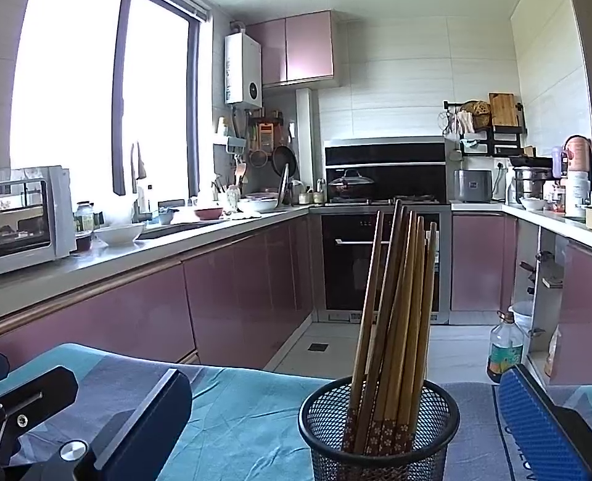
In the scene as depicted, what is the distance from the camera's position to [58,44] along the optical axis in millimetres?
1317

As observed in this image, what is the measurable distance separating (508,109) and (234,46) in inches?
80.48

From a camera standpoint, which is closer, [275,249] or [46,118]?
[46,118]

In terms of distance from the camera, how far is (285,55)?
2655 millimetres

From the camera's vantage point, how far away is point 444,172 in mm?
2488

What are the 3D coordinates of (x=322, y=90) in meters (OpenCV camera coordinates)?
(0.183, -1.193, 2.853)

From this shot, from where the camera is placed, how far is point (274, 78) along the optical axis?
2.71m

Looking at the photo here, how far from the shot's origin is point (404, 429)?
0.638 ft

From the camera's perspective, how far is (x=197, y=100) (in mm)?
2414

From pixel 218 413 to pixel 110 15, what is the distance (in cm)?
206.9

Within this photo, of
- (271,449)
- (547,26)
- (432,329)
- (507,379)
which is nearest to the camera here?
(507,379)

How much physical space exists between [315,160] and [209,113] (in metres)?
0.92

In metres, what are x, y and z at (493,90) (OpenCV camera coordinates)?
(1.440, -1.163, 2.418)

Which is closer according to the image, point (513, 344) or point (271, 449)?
point (271, 449)

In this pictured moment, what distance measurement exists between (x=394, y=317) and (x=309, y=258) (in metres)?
2.27

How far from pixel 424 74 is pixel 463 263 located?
1.48m

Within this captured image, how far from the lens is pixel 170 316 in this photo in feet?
3.52

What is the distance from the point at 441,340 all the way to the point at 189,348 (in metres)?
1.54

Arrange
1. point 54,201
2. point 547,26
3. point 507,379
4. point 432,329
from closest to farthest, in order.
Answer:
point 507,379 < point 54,201 < point 547,26 < point 432,329

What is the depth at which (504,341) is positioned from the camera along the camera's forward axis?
149.6cm

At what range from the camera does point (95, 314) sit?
77.8cm

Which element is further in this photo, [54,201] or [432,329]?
[432,329]

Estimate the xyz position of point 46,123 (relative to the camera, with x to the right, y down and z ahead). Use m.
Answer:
(-1.102, -0.521, 1.338)
